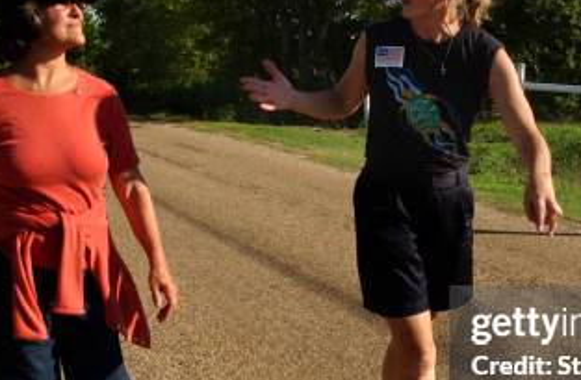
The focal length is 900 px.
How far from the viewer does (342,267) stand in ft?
22.4

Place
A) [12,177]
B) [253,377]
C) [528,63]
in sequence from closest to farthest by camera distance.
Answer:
[12,177] < [253,377] < [528,63]

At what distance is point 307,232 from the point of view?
323 inches

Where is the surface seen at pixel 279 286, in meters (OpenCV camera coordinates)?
(-0.08, 0.69, 6.41)

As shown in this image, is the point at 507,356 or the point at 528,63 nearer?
the point at 507,356

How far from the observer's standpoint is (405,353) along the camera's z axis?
3.08 m

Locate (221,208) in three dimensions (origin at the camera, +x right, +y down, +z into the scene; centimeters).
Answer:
(-74, 20, 975)

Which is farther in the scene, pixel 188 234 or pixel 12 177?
pixel 188 234

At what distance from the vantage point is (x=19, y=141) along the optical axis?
9.18 feet

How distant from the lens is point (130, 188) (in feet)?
10.2

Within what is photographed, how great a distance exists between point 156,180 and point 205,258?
4809 millimetres

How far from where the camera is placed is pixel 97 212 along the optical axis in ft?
9.90

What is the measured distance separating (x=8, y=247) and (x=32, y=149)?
0.33 m

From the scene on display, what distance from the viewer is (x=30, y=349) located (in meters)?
2.86

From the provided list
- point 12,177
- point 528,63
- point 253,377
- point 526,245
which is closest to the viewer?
point 12,177

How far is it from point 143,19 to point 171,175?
19.4 m

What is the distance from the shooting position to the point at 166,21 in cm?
3031

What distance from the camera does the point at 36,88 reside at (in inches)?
113

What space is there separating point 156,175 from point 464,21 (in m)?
9.89

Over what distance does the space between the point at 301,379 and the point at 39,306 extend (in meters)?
1.98

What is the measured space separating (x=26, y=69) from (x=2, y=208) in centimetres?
44

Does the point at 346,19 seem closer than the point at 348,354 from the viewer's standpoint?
No

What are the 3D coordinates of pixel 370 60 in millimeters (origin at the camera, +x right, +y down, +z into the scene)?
(280, -452, 3145)
